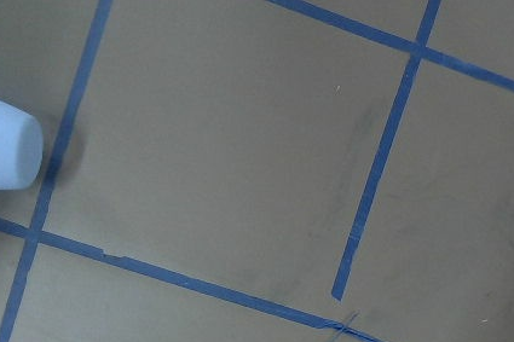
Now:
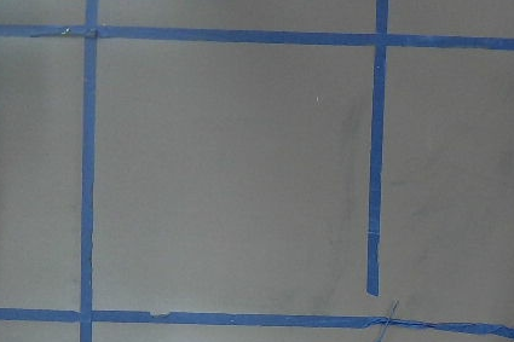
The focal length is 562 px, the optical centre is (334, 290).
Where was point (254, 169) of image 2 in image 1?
[254, 138]
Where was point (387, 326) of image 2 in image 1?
[341, 333]
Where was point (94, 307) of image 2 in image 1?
[45, 228]
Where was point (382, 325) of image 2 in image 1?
[336, 331]
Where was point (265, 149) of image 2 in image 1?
[271, 121]
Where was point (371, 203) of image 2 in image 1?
[361, 208]
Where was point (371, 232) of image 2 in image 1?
[353, 236]
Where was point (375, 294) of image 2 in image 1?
[338, 298]
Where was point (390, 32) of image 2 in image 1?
[428, 45]
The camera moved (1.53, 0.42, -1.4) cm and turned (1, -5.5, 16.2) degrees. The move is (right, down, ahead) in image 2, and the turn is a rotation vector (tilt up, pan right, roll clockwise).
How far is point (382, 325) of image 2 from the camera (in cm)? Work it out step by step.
Same point in image 1: (336, 331)
Lens distortion: small
With the camera's turn undone = (336, 331) rotated by (-1, 5.5, -16.2) degrees = (402, 331)
Parallax in x = 402 - 382 = 20 px
Pixels from centre = 402 - 334 = 68 px
Depth = (focal length × move right - pixels from centre × move ahead) / parallax = (562 × 1.53 - 68 × (-1.4)) / 20 = (859.86 - (-95.2)) / 20 = 955.06 / 20 = 47.8 cm
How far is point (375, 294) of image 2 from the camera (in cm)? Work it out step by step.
Same point in image 1: (338, 298)
Lens distortion: small
With the camera's turn undone = (338, 298) rotated by (-1, 5.5, -16.2) degrees = (395, 299)
Parallax in x = 395 - 375 = 20 px
Pixels from centre = 395 - 334 = 61 px
Depth = (focal length × move right - pixels from centre × move ahead) / parallax = (562 × 1.53 - 61 × (-1.4)) / 20 = (859.86 - (-85.4)) / 20 = 945.26 / 20 = 47.3 cm
